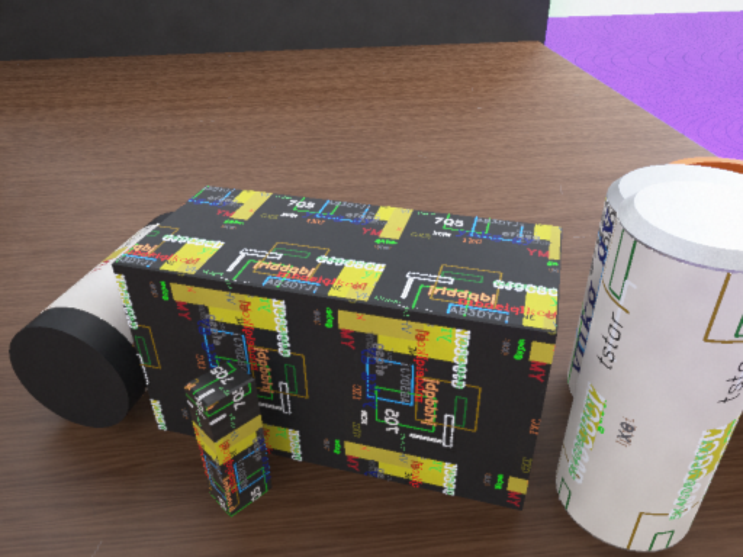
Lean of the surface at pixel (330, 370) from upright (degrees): 0 deg
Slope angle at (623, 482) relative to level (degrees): 90 deg
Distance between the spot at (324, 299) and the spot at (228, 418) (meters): 0.06 m
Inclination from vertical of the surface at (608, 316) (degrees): 0 deg
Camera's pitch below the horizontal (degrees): 33 deg
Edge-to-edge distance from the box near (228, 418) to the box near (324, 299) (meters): 0.01 m
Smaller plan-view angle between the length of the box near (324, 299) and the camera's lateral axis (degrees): 16 deg
